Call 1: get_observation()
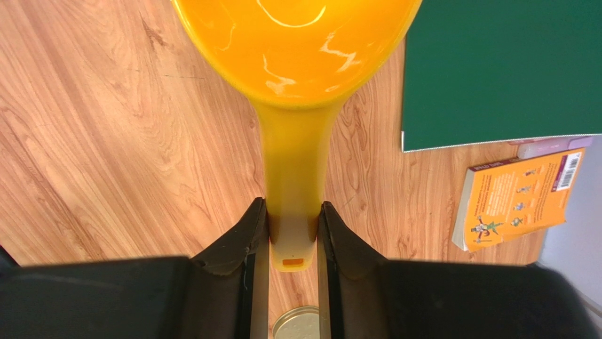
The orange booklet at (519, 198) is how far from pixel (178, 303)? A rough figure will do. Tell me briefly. The distance is about 0.54 m.
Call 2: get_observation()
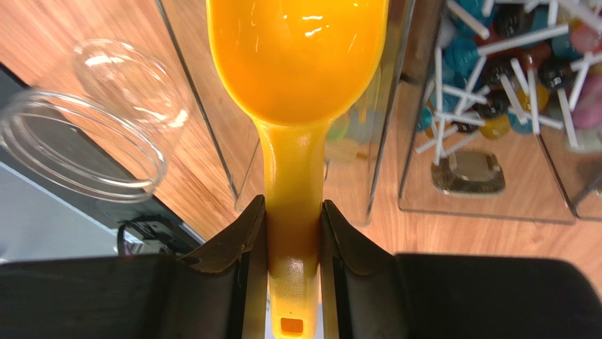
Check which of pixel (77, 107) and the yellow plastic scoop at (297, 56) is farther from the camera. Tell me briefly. Pixel (77, 107), it's more distant.
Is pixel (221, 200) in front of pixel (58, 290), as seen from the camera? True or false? false
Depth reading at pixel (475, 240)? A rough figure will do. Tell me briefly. Maybe 0.31 m.
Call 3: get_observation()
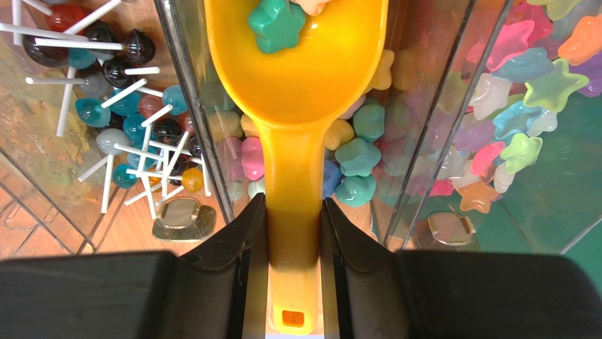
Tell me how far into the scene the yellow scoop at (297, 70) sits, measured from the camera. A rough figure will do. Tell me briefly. That's 0.11 m.
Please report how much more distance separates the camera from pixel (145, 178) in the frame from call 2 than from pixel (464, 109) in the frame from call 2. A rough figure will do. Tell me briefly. I'd say 0.14 m.
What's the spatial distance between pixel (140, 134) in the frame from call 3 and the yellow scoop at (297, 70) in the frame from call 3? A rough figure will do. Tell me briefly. Close to 0.11 m.
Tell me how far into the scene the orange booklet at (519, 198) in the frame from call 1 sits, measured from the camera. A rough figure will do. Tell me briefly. 0.45 m from the camera.
